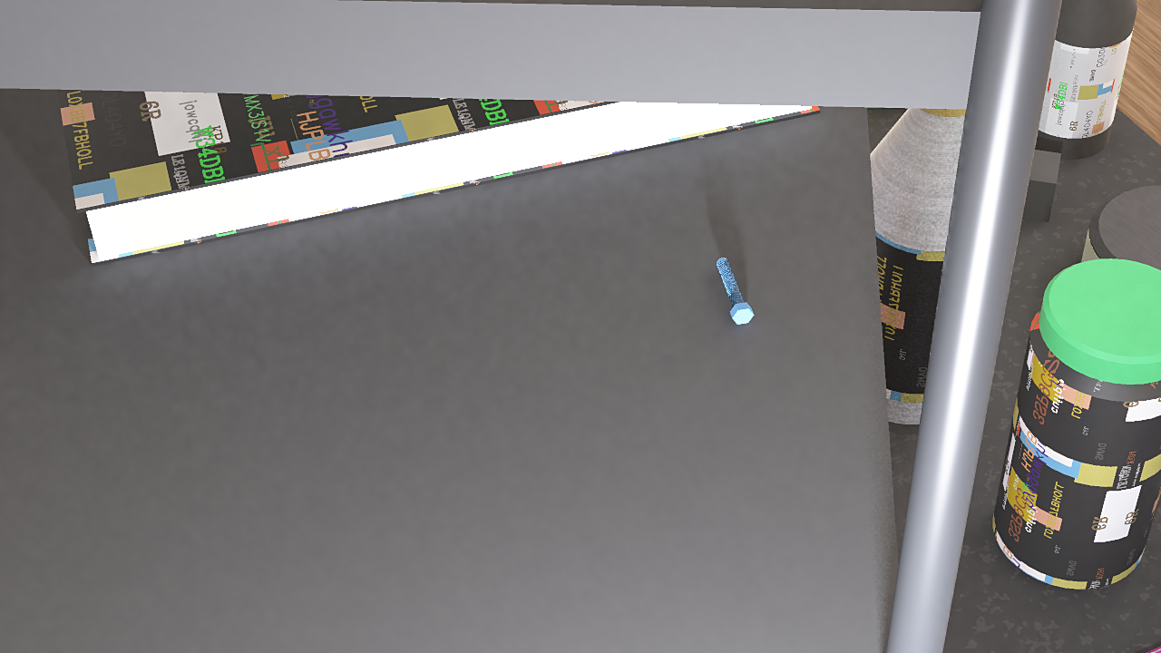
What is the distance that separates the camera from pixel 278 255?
460 mm

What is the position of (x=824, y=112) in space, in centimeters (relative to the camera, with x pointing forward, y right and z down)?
(49.7, 6.7, -5.9)

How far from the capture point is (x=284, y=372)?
0.43m

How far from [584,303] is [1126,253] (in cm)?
53.4

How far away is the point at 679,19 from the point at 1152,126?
1.38 metres

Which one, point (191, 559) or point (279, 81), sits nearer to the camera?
point (279, 81)

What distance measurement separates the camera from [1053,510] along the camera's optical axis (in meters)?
0.76

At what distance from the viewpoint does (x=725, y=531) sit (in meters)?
0.39

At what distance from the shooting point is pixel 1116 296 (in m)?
0.72

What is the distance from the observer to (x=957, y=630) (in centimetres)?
78.1

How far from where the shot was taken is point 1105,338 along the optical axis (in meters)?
0.70

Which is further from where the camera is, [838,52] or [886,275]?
[886,275]

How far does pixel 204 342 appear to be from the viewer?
0.44 metres

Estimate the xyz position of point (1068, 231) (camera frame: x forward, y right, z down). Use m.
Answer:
(0.969, 0.261, -0.051)

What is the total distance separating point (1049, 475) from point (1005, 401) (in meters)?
0.13

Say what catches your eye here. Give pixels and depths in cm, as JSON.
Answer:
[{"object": "jar", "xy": [1086, 429], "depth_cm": 72.3}]

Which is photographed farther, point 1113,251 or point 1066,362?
point 1113,251

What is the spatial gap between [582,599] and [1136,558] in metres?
0.48
